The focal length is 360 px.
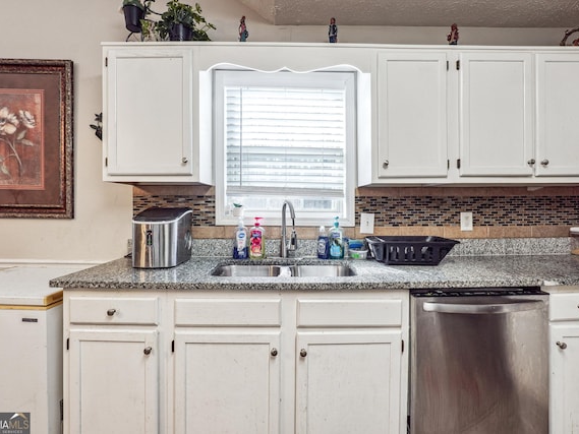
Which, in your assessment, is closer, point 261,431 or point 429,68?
point 261,431

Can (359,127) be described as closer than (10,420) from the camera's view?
No

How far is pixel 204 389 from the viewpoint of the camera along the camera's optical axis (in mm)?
1488

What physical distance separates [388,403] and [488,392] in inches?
16.5

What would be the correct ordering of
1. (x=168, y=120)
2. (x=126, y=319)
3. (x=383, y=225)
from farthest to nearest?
(x=383, y=225)
(x=168, y=120)
(x=126, y=319)

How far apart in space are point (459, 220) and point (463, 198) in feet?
0.45

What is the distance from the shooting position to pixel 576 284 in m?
1.52

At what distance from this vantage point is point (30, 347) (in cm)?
152

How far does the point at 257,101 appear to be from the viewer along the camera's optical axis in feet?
7.35

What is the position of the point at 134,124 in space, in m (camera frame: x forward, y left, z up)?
(1.86, 0.80, 0.48)

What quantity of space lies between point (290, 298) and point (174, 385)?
0.60m

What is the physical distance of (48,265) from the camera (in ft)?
7.32

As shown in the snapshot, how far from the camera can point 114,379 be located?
4.88ft

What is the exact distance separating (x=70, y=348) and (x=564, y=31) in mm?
3238

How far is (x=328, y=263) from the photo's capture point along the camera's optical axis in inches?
79.5

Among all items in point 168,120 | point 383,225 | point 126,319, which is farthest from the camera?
point 383,225

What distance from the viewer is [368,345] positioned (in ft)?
4.93

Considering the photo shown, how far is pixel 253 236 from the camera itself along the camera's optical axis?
2.06 m

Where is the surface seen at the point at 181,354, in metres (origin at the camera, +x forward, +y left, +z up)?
(1.49, 0.45, -0.57)

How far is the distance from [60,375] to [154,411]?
0.47m

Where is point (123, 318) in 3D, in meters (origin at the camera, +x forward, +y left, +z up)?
(1.49, 0.69, -0.42)

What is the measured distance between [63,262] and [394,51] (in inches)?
90.7

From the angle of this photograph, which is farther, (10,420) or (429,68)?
(429,68)
